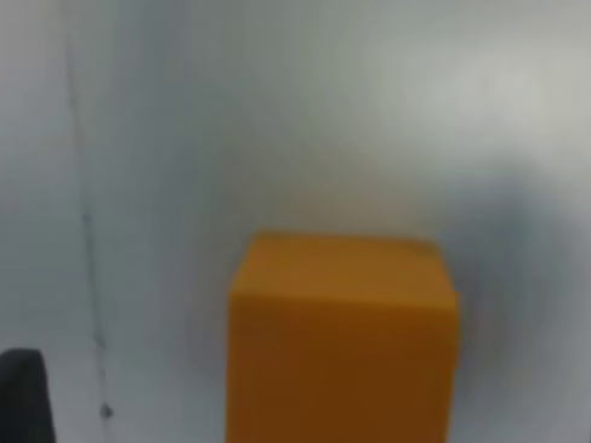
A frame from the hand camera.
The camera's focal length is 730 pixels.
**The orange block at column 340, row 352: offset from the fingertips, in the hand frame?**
Right: 3 millimeters, up: 1 millimeter, forward: 6 millimeters.

